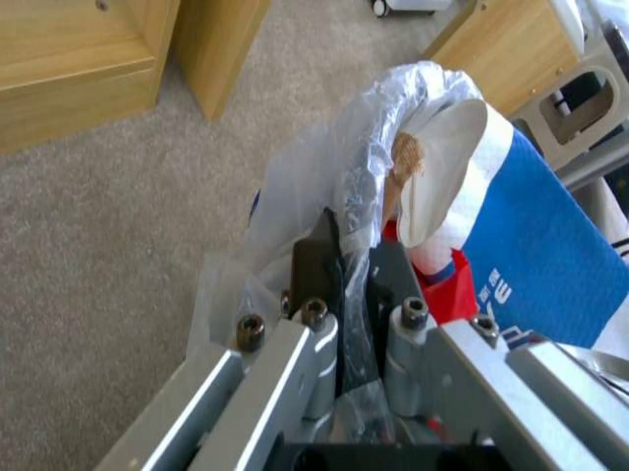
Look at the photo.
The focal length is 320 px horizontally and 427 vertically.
Prompt: what depth is the point at column 116, row 190 at
Response: roughly 450 millimetres

Prompt: Give me the range from the camera to the point at column 217, row 80.
Response: roughly 532 millimetres

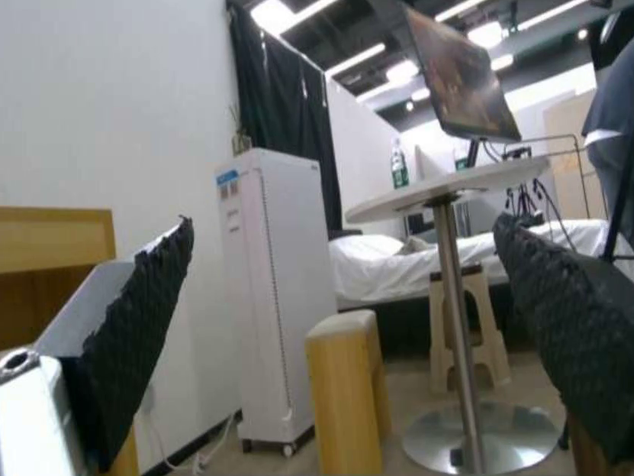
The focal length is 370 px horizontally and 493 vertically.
Prompt: what depth is the point at column 426, row 378 at
Response: roughly 2186 millimetres

Prompt: Give me the range from the camera to the point at column 38, row 296.
Response: roughly 1024 millimetres

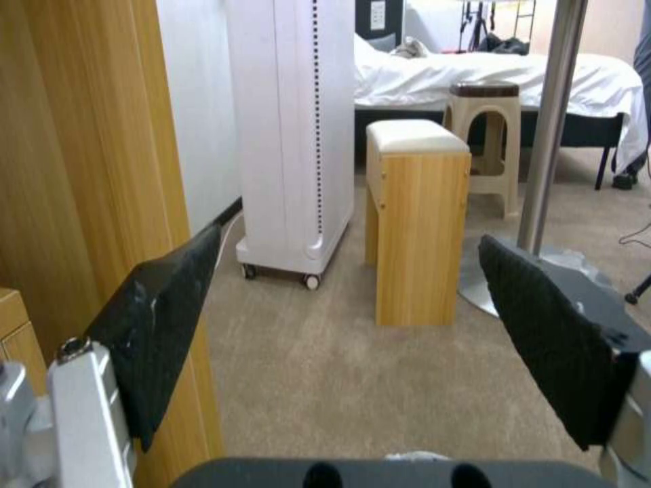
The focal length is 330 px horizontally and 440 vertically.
Prompt: what depth is the point at column 112, row 224 at
Response: roughly 276 millimetres

Prompt: Give me the range from the camera to the point at column 269, row 174.
Response: roughly 1081 millimetres

